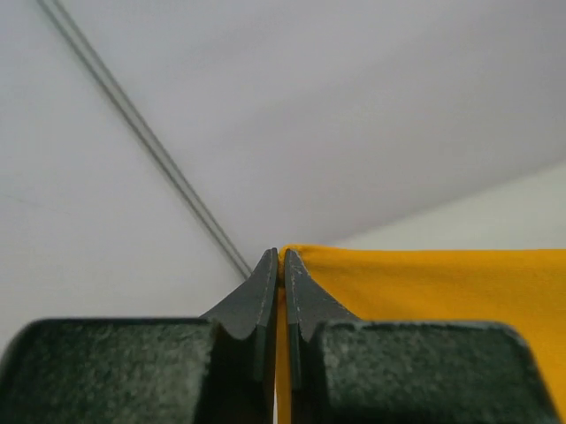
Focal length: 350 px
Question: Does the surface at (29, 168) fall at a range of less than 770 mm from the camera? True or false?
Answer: True

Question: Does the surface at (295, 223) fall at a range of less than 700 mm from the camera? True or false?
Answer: False

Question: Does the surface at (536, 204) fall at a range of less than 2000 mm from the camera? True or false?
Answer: True

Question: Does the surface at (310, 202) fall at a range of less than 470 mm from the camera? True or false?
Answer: False

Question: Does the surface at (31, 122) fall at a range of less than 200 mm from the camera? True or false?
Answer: False

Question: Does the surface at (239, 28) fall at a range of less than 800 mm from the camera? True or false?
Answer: True

